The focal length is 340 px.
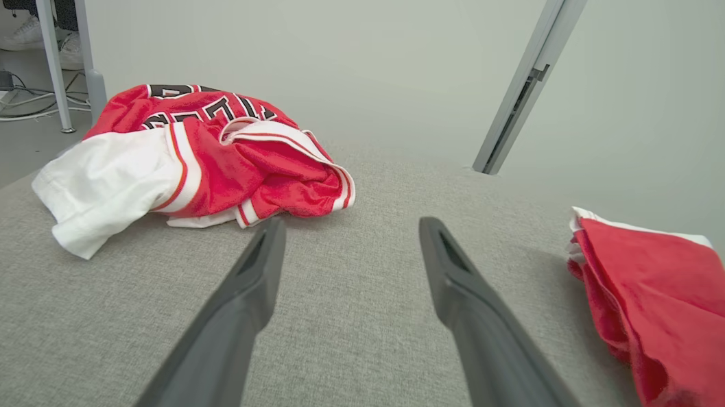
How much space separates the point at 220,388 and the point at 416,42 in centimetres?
75.3

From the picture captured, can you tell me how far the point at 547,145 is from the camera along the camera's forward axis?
30.64 inches

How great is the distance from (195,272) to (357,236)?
12.3 cm

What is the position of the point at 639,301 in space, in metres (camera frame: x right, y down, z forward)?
(0.187, 0.066, 0.220)

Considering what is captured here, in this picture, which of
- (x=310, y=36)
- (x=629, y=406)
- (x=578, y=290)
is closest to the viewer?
(x=629, y=406)

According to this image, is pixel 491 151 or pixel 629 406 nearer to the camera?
pixel 629 406

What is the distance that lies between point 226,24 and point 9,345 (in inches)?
29.08

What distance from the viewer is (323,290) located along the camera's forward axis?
0.226m

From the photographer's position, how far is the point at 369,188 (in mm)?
349

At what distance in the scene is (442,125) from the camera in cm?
78.4

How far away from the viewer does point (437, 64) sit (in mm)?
718

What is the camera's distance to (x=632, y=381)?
0.712 ft

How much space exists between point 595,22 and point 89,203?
84.6 centimetres

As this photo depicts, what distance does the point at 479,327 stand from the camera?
0.225 ft

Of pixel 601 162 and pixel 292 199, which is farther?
pixel 601 162

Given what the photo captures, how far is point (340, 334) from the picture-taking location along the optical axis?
0.203 metres

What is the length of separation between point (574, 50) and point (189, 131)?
29.10 inches

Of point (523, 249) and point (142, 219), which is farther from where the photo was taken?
point (523, 249)

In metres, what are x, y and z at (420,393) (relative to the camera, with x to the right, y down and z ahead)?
(0.032, 0.106, 0.185)

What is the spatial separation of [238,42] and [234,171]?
627mm

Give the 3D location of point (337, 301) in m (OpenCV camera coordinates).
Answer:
(-0.016, 0.065, 0.220)

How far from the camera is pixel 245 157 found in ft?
0.801

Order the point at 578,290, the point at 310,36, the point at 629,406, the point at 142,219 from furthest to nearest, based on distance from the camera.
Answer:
1. the point at 310,36
2. the point at 578,290
3. the point at 142,219
4. the point at 629,406
